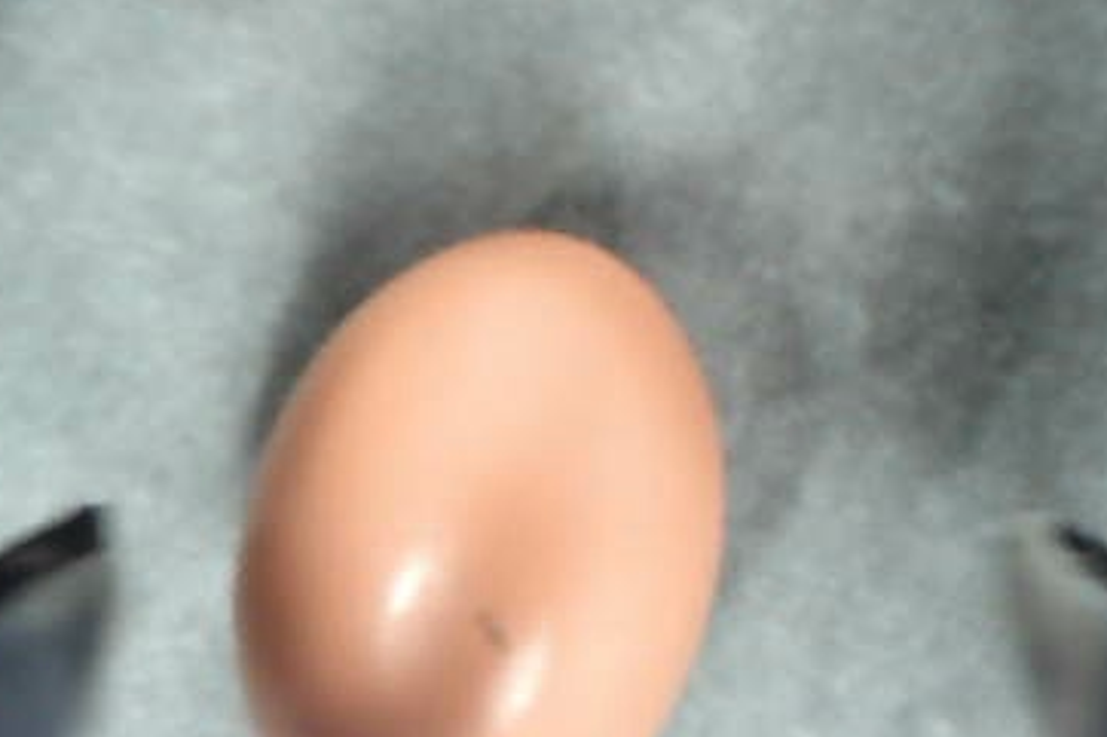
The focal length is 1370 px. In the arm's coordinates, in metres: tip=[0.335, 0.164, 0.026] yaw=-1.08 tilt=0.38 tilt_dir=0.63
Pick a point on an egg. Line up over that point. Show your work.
Egg: at (484, 548)
Going straight down, the gripper lands at: (564, 540)
Gap right in the picture ~ -0.006 m
Gap up in the picture ~ 0.003 m
Picture right, in the arm's axes = (cos(yaw), sin(yaw)) = (cos(-1.08), sin(-1.08)) = (0.471, -0.882)
Picture up, in the arm's axes = (-sin(yaw), cos(yaw)) = (0.882, 0.471)
Move = gap right * picture right + gap up * picture up = -0.006 * (0.471, -0.882) + 0.003 * (0.882, 0.471) = (0.000, 0.007) m
Target = tip + move = (0.335, 0.164) + (0.000, 0.007) = (0.335, 0.171) m
Distance to move = sqrt(0.000**2 + 0.007**2) = 0.007 m
Lined up already (within 0.02 m)? 0.007 < 0.02, so yes
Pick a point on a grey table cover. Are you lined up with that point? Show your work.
Grey table cover: at (1032, 4)
Going straight down, the gripper lands at: (564, 540)
Gap right in the picture ~ 0.048 m
Gap up in the picture ~ 0.055 m
Picture right, in the arm's axes = (cos(yaw), sin(yaw)) = (cos(-1.08), sin(-1.08)) = (0.471, -0.882)
Picture up, in the arm's axes = (-sin(yaw), cos(yaw)) = (0.882, 0.471)
Move = gap right * picture right + gap up * picture up = 0.048 * (0.471, -0.882) + 0.055 * (0.882, 0.471) = (0.071, -0.016) m
Target = tip + move = (0.335, 0.164) + (0.071, -0.016) = (0.406, 0.148) m
Distance to move = sqrt(0.071**2 + (-0.016)**2) = 0.073 m
Lined up (within 0.02 m)? 0.073 >= 0.02, so no
